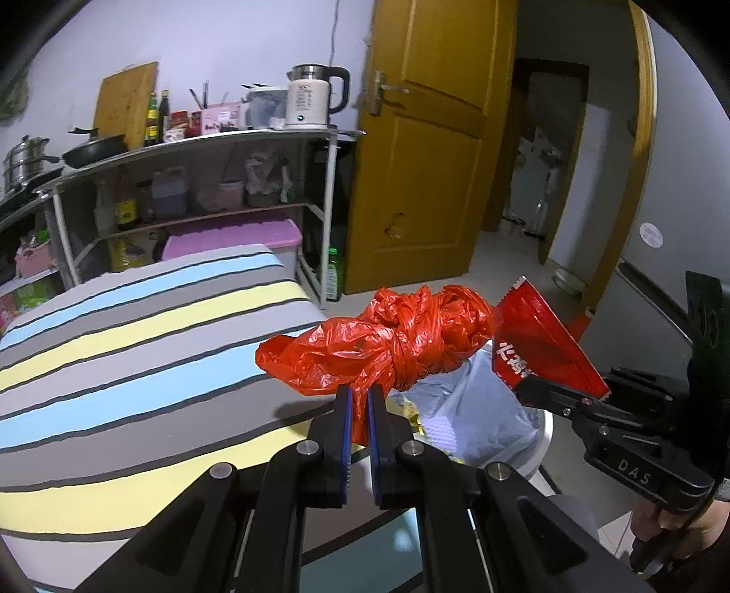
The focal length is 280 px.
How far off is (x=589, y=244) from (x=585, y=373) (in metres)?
2.36

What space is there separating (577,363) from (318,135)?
936mm

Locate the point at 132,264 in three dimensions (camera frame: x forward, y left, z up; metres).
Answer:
(0.908, 1.014, 0.236)

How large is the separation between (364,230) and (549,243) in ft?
6.26

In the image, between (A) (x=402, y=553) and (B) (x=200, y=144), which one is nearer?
(A) (x=402, y=553)

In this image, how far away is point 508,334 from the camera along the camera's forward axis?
0.501 feet

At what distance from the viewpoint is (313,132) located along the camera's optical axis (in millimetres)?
720

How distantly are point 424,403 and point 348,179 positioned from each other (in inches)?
39.57

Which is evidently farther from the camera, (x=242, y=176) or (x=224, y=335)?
(x=242, y=176)

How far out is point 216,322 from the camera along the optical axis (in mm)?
284

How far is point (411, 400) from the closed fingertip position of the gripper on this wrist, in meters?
0.34

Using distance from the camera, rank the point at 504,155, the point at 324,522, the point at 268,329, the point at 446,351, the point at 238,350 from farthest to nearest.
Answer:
1. the point at 504,155
2. the point at 268,329
3. the point at 238,350
4. the point at 324,522
5. the point at 446,351

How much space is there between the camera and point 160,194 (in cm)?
82.5

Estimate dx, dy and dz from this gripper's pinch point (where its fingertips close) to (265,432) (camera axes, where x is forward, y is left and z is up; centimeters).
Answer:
(6.4, 7.4, -5.3)

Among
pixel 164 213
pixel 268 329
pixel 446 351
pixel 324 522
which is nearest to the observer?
pixel 446 351

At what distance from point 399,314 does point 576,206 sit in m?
2.47

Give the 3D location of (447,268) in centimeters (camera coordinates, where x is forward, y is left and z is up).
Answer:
(149.5, -47.4, 27.3)

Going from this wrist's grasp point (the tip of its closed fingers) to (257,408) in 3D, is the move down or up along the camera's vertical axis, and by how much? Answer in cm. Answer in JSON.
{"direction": "down", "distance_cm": 4.0}

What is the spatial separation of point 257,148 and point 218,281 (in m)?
0.79

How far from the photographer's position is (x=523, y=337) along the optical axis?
147 mm

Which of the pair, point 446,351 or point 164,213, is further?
point 164,213

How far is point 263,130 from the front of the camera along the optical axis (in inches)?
25.67

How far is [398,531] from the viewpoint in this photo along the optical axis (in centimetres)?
14.4

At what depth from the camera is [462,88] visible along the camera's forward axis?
863 mm

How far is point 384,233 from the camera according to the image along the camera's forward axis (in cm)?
116.9

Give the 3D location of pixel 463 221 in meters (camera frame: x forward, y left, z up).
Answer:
(1.349, -0.536, 0.507)

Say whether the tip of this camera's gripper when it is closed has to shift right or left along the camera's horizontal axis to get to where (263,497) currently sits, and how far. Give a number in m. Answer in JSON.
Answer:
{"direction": "left", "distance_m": 0.023}
